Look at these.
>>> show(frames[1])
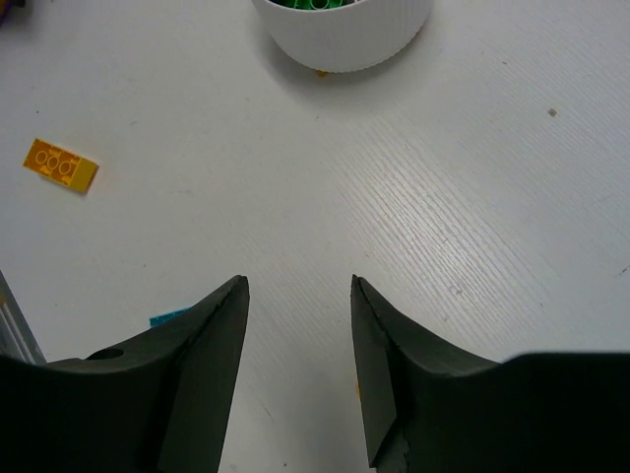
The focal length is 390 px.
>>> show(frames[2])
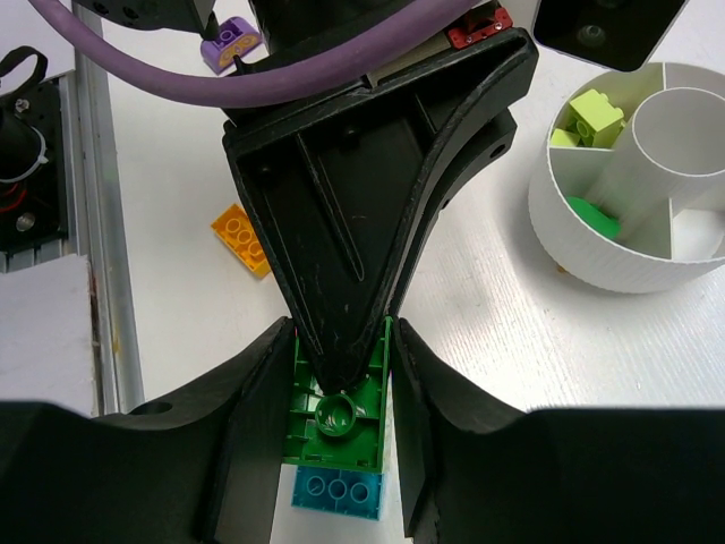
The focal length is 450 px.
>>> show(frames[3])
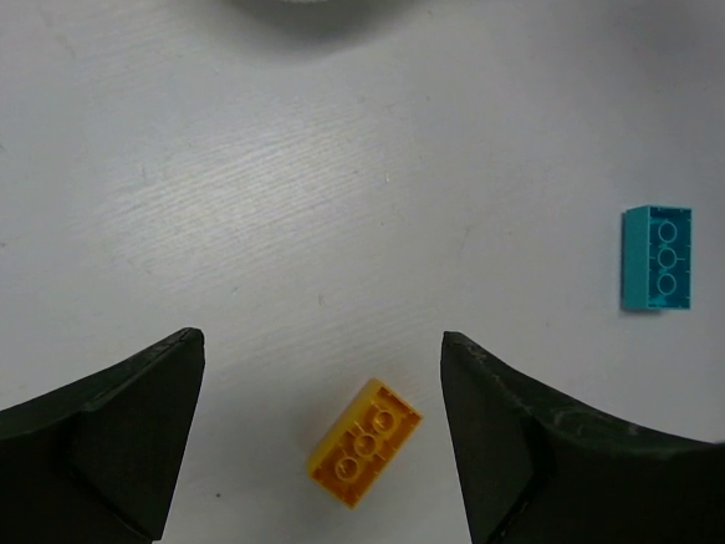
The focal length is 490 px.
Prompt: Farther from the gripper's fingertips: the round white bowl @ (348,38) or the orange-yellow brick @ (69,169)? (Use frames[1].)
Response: The orange-yellow brick.

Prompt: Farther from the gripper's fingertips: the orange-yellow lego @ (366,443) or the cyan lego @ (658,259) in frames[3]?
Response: The cyan lego.

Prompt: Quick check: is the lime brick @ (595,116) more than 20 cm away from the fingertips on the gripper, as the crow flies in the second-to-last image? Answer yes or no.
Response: Yes.

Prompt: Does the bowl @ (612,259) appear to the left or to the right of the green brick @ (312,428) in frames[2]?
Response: Right.

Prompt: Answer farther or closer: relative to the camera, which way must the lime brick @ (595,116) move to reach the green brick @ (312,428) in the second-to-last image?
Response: Closer.

